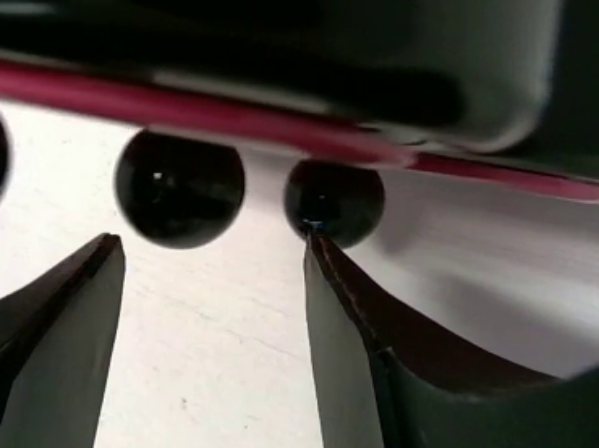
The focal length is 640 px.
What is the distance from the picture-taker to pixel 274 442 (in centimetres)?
24.8

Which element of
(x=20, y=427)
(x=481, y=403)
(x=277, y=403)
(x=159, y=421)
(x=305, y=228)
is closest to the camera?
(x=481, y=403)

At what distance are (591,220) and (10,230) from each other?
349mm

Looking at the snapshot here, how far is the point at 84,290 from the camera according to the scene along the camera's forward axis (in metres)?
0.11

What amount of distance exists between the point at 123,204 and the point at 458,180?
0.353 feet

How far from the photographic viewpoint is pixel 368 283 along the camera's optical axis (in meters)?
0.11

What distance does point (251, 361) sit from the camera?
257mm

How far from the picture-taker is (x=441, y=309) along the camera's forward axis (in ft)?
0.67

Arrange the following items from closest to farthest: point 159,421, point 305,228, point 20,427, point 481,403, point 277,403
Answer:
point 481,403 < point 20,427 < point 305,228 < point 277,403 < point 159,421

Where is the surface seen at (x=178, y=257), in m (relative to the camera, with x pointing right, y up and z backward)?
(-0.056, -0.015, -0.289)

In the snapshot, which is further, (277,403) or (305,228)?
(277,403)

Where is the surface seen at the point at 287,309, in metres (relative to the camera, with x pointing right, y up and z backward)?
(-0.005, -0.032, -0.246)

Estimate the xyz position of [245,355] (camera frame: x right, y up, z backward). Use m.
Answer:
(-0.022, -0.053, -0.260)

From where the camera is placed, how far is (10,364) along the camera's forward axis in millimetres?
76

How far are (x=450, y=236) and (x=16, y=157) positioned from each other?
0.31 m

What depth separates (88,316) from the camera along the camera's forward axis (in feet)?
0.37

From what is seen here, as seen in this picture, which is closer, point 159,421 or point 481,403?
point 481,403

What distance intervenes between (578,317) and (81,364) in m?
0.13

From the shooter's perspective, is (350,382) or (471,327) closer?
(350,382)

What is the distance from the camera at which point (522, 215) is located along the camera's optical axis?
18.9 cm

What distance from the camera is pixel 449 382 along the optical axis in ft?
0.23

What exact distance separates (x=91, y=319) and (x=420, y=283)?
0.12 meters

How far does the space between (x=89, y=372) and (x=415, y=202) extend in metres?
0.13
